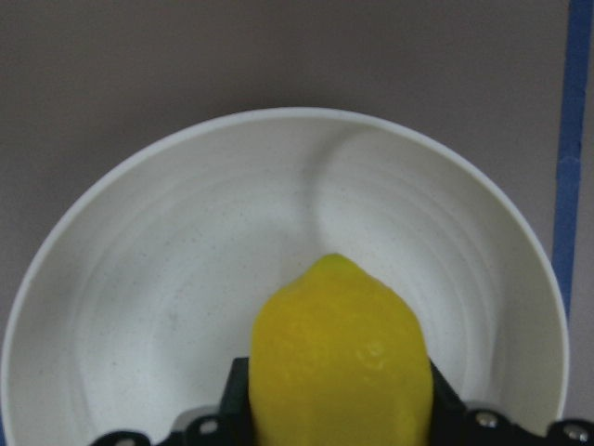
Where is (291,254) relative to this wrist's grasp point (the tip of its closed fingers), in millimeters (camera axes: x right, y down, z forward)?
(-14, -46, 5)

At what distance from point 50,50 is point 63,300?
0.284 ft

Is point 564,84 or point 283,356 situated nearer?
point 283,356

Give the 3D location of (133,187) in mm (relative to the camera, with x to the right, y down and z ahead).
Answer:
(-53, -11, 138)

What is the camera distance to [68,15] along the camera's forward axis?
5.82 inches

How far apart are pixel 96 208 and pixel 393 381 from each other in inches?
4.06

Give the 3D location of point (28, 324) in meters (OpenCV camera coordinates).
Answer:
(-0.088, 0.033, 0.140)

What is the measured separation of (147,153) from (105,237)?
0.118 ft

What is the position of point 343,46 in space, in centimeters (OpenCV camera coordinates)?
(1.6, -6.4, 15.8)

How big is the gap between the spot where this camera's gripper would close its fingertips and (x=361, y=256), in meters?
0.047

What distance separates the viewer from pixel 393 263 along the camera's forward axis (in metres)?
0.169

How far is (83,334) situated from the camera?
15.6 cm

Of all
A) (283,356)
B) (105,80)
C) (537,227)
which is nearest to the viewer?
(283,356)

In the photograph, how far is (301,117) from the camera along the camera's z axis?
0.136 metres

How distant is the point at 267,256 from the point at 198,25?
87 mm

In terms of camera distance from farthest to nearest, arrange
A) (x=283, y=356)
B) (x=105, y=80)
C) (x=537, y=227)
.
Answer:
(x=537, y=227), (x=105, y=80), (x=283, y=356)

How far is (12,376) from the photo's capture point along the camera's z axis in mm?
140

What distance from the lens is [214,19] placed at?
0.500 feet

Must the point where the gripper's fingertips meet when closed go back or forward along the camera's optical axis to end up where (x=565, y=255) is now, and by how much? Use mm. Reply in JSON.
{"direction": "forward", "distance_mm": 20}

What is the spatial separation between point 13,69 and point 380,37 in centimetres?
13.1

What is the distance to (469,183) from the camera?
147mm

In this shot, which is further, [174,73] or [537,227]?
[537,227]

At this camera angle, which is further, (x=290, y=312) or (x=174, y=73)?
(x=174, y=73)

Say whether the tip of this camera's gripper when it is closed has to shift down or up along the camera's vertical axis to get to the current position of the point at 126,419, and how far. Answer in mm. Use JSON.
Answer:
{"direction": "down", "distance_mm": 19}

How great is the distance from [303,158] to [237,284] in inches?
2.14

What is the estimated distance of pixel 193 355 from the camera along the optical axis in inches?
6.60

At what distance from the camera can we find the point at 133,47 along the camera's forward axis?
0.497 ft
